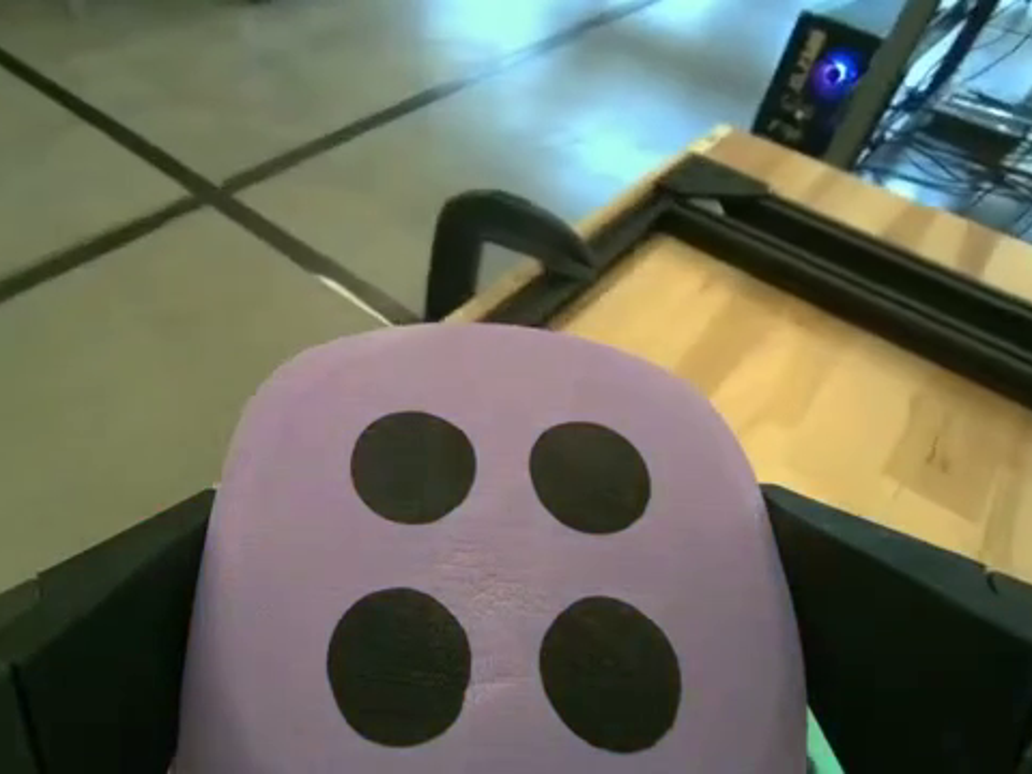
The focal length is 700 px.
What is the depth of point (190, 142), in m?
2.187
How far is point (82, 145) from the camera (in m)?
2.141
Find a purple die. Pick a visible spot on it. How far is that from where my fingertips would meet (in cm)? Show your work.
Where the fingertips would meet: pixel (497, 515), depth ≈ 11.0 cm
Purple die: pixel (493, 603), depth ≈ 8.4 cm
Forward = object depth - fingertip depth = 8.4 - 11.0 = -2.6 cm
Right of the fingertips ≈ -0.3 cm
Down from the fingertips ≈ 0.6 cm
Total distance = sqrt(forward^2 + right^2 + down^2) = sqrt((-2.6)^2 + (-0.3)^2 + 0.6^2) = 2.7 cm
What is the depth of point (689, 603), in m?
0.086
